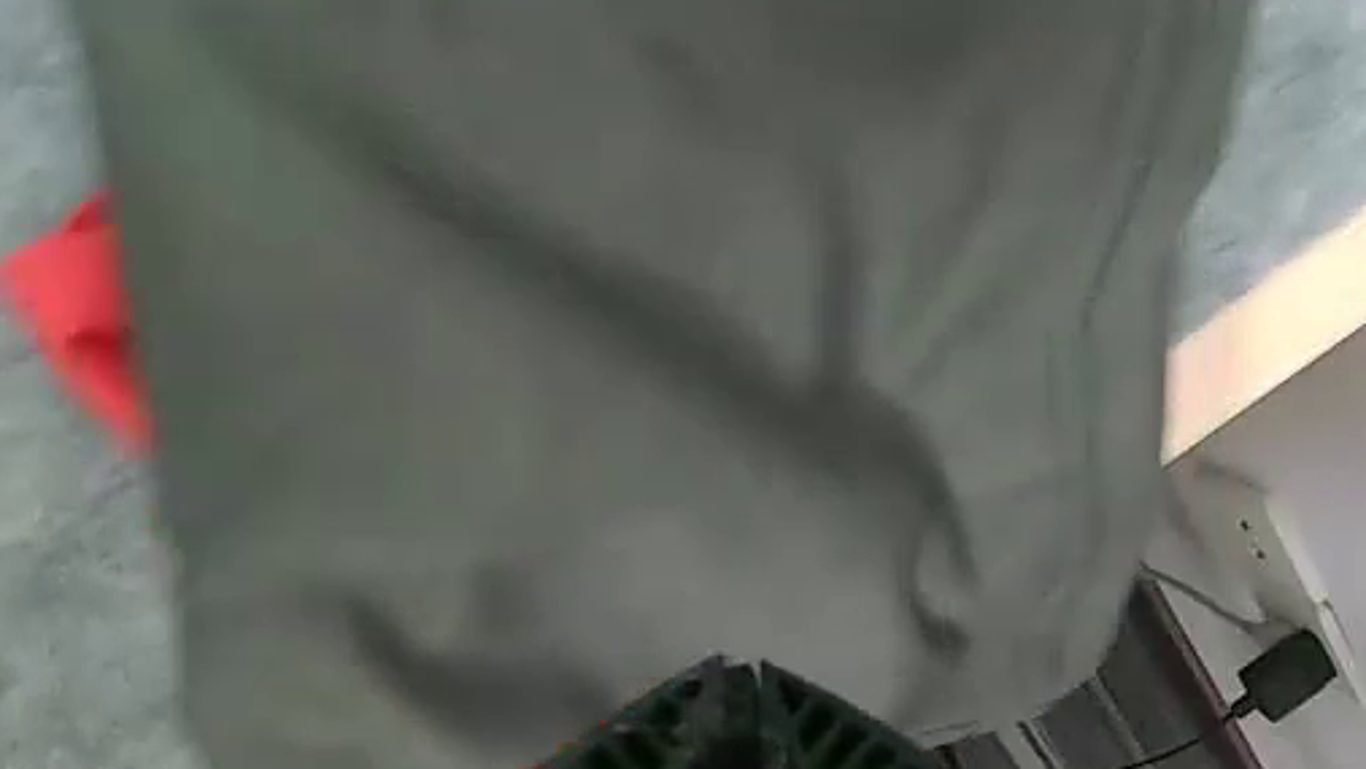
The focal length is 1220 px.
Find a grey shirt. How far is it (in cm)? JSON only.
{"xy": [670, 306], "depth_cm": 22.5}
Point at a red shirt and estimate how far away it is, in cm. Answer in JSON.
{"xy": [76, 317], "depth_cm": 20.4}
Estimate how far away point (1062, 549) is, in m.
0.255
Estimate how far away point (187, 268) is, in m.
0.204
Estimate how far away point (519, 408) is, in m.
0.222
